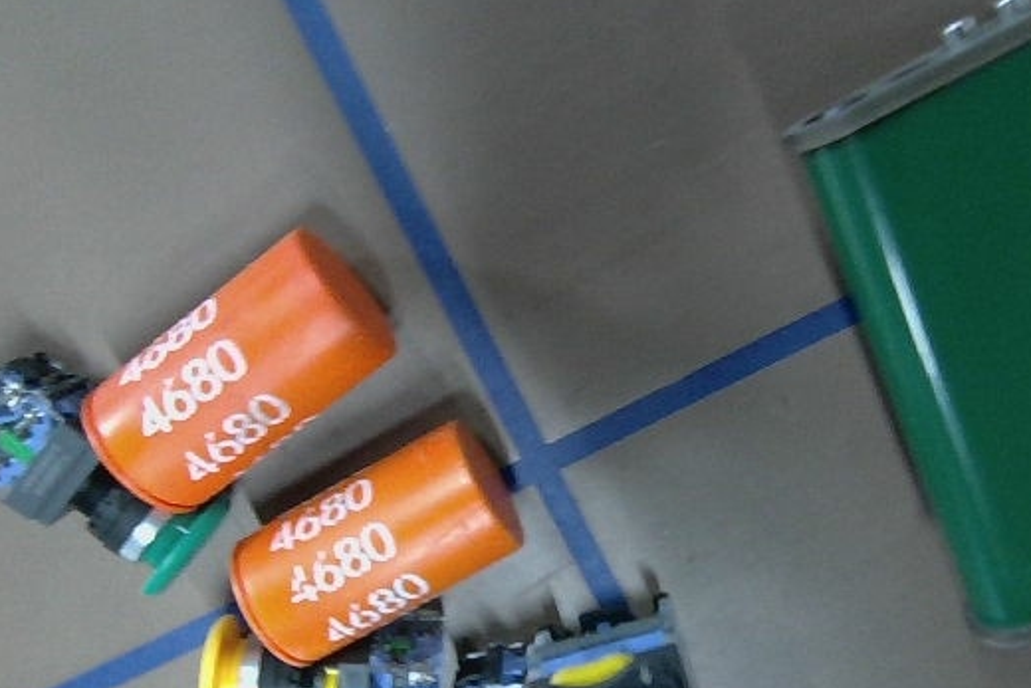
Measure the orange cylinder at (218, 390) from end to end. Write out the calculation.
True size ≈ 8.8 cm
Edges: (113, 474), (359, 279)
Apparent size = √((359 − 113)² + (474 − 279)²) = 314 px
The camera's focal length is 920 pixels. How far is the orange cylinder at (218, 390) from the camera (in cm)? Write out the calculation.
Depth = focal length × true size ÷ apparent size = 920 × 8.8 ÷ 314 = 25.8 cm
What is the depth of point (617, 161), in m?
0.284
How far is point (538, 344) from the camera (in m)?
0.300
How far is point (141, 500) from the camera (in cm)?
27.6
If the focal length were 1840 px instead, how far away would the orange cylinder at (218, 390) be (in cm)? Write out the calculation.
Depth = focal length × true size ÷ apparent size = 1840 × 8.8 ÷ 314 = 51.6 cm
